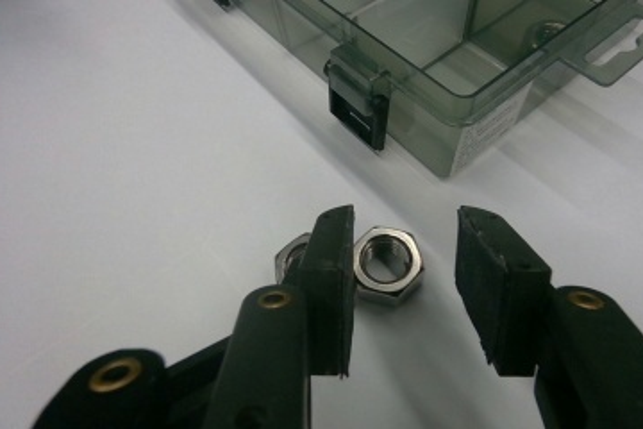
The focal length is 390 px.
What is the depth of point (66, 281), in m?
0.13
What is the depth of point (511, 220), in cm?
13.2
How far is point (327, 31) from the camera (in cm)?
13.1
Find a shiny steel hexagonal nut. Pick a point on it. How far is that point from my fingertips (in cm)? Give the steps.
Where the fingertips would meet: at (403, 236), depth: about 11.2 cm
Shiny steel hexagonal nut: at (388, 260), depth: about 12.7 cm
Ahead = object depth - fingertip depth = 12.7 - 11.2 = 1.5 cm
Right of the fingertips: about -0.4 cm
Down from the fingertips: about 0.8 cm
Distance = sqrt(ahead^2 + right^2 + down^2) = sqrt(1.5^2 + (-0.4)^2 + 0.8^2) = 1.7 cm
